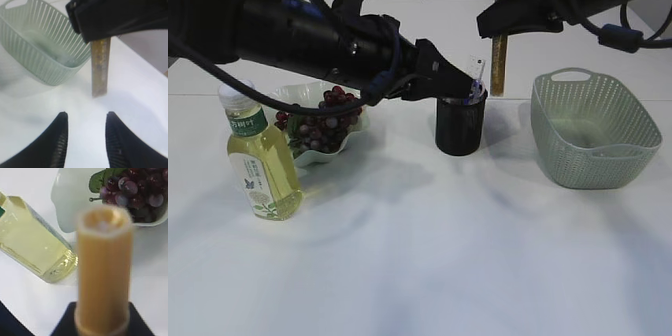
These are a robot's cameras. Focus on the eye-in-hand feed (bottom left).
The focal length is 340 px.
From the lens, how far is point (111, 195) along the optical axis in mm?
446

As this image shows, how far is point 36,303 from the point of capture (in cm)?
50.0

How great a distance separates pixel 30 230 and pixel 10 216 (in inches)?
1.24

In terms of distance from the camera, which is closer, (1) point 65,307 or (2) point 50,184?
(1) point 65,307

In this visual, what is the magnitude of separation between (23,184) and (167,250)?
0.348 m

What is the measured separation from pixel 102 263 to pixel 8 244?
0.348m

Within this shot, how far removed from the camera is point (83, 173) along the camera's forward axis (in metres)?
0.545

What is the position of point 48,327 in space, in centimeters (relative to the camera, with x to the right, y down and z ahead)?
(-4.8, 10.3, 47.0)

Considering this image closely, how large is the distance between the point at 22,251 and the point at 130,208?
0.482ft

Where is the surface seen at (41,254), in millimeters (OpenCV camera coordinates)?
(-56, 4, 450)

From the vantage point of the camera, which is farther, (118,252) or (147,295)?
(147,295)

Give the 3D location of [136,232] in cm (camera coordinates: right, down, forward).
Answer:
(7.4, -2.8, 47.2)

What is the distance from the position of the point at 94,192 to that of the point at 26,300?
0.190 metres

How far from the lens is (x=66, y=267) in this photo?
487 mm

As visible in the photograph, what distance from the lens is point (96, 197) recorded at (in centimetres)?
52.7

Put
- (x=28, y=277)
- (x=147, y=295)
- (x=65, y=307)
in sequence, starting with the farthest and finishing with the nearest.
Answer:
(x=28, y=277) > (x=65, y=307) > (x=147, y=295)

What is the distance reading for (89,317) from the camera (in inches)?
3.32

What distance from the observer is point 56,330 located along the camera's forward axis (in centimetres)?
9.7

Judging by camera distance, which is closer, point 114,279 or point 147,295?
point 114,279

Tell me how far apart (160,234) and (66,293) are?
0.509 ft

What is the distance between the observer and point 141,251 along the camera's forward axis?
453mm

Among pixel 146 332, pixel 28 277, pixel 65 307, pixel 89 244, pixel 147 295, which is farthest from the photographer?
pixel 28 277

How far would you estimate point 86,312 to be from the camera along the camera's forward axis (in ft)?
0.275
